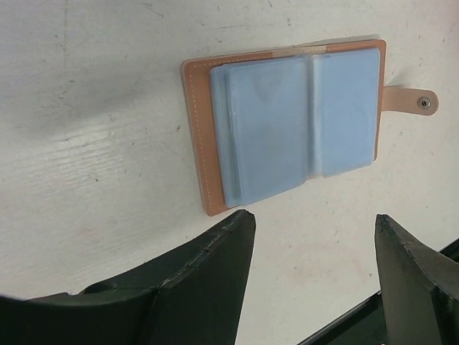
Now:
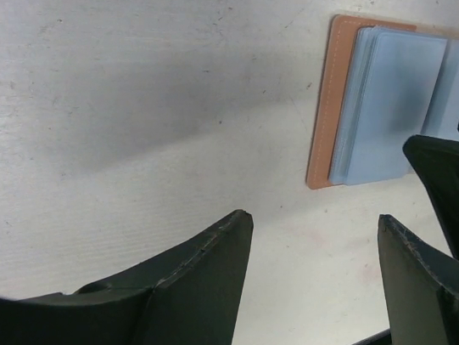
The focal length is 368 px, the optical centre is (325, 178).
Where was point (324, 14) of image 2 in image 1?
[172, 63]
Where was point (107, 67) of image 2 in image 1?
out of view
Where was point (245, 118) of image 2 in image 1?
[121, 171]
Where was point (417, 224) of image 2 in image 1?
[337, 220]
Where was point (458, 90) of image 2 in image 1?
[334, 97]
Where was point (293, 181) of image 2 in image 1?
[191, 213]
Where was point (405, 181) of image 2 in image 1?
[309, 186]
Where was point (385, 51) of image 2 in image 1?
[242, 83]
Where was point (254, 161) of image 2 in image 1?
[144, 205]
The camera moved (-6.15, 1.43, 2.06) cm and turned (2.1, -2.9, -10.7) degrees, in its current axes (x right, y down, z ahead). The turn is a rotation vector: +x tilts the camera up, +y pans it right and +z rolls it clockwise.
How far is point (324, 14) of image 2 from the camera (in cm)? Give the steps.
Same point in image 1: (172, 63)
Lens distortion: small
Corrected for the turn = (172, 63) rotated by (-2.1, 2.9, 10.7) degrees = (217, 56)
Parallax in x = 217 − 324 = -107 px
Pixels from centre = 217 − 325 = -108 px
Depth = (focal length × move right − pixels from centre × move ahead) / parallax = (368 × (-6.15) − (-108) × 2.06) / (-107) = (-2263.2 − (-222.48)) / (-107) = -2040.72 / (-107) = 19.1 cm
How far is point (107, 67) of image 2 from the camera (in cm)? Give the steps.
Same point in image 1: out of view, so can't triangulate
Estimated depth ≈ 15.1 cm
